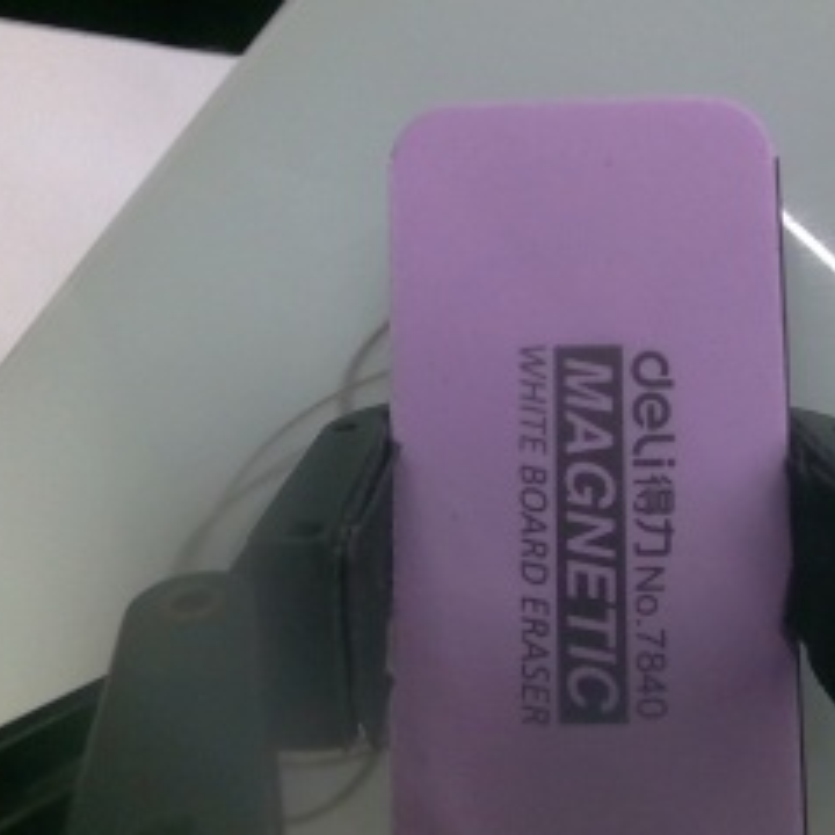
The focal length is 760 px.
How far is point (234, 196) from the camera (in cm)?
16.8
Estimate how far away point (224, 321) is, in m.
0.166
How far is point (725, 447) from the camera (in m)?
0.081
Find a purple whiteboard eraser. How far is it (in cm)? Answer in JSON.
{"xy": [596, 697], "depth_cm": 8.0}
